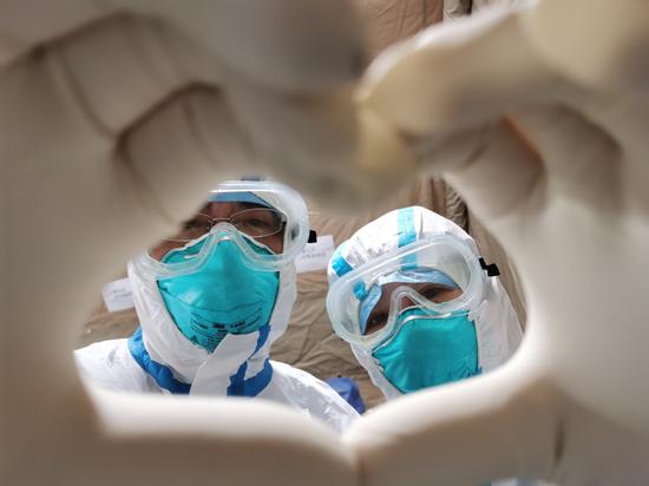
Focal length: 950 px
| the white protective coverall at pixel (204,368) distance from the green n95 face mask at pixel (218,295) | 9.1 cm |
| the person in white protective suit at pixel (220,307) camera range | 99.6 cm |
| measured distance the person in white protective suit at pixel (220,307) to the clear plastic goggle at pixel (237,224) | 11.2 cm |
